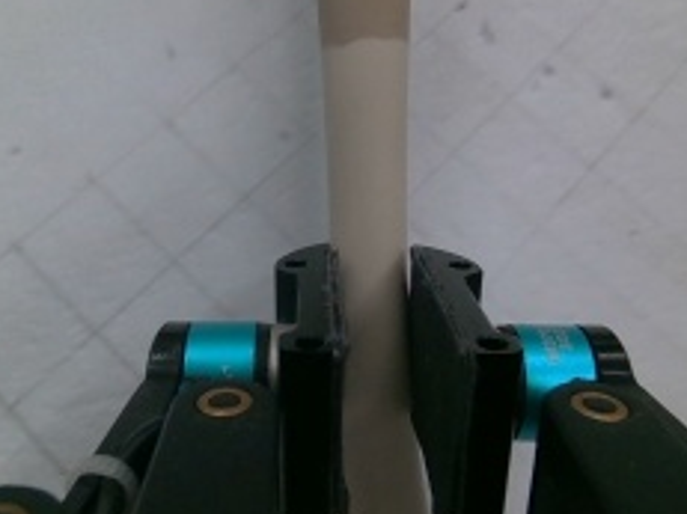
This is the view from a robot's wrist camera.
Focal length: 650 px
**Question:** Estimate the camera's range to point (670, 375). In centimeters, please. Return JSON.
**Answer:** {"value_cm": 13.5}

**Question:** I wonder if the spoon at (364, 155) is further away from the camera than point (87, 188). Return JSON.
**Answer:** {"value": false}

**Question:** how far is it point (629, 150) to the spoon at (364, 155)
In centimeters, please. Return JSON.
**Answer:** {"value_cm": 8.5}

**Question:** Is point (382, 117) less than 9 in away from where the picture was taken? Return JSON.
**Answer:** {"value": true}

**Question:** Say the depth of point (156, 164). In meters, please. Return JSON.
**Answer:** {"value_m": 0.135}

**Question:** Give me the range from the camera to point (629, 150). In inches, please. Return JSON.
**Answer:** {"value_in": 6.0}

